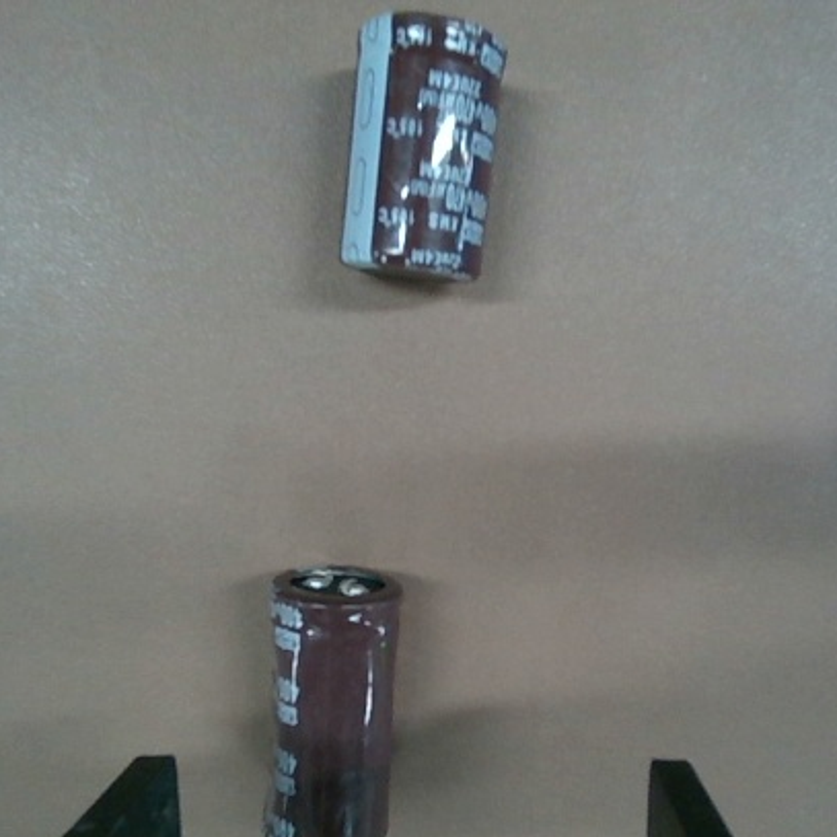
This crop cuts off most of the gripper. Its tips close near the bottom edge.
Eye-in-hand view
| fingertip offset to the dark electrolytic capacitor at (430, 70) | 0.4 cm right, then 14.3 cm up, then 0.4 cm back |
